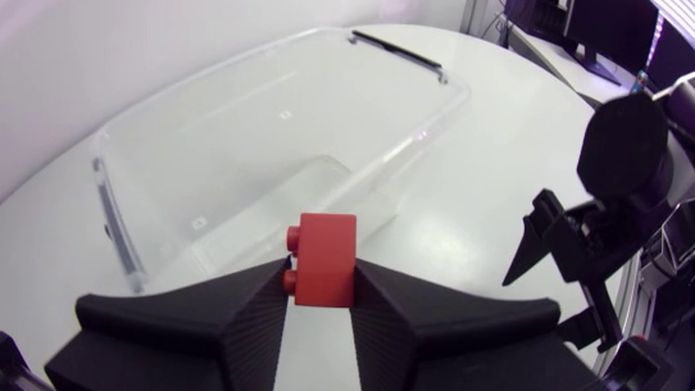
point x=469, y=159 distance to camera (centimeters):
42.5
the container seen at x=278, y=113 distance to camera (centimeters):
30.4
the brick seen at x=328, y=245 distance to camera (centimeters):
10.2
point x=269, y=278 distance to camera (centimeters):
7.6
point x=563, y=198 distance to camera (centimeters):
39.4
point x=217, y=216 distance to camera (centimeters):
33.4
